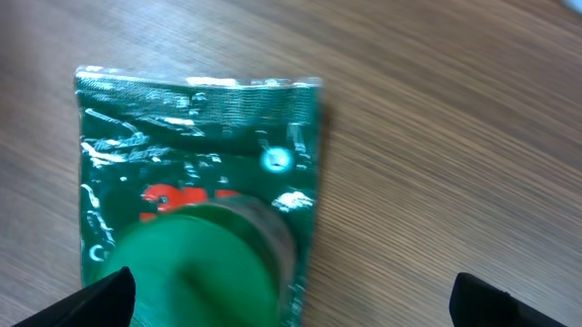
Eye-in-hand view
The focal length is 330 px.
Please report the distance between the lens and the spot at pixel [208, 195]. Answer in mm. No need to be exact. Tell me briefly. Its depth is about 190 millimetres.
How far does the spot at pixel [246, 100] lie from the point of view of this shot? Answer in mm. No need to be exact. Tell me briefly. Somewhere near 190 millimetres.
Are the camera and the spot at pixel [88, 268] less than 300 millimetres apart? Yes.
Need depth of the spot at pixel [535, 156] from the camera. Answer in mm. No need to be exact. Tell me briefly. The camera is 190 millimetres from the spot at pixel [535, 156].
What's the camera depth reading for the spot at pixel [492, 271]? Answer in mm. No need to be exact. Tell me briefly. 192 millimetres.
